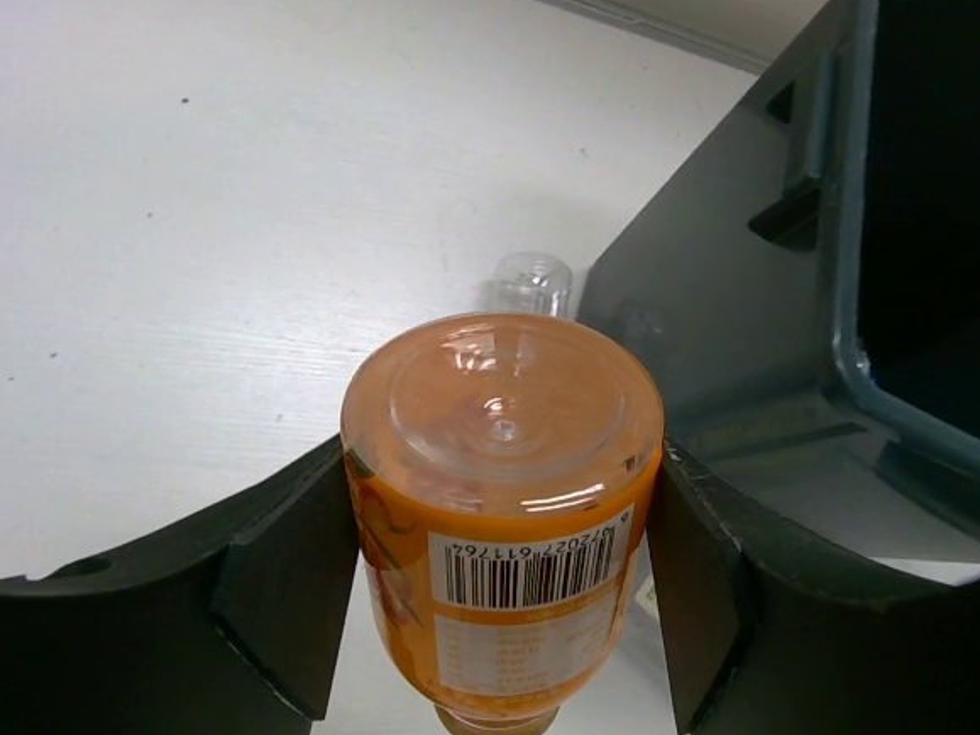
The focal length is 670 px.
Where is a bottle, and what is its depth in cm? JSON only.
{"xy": [501, 434], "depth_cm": 12.0}
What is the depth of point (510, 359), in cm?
13.7
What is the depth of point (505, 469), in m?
0.113
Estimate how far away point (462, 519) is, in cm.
10.5
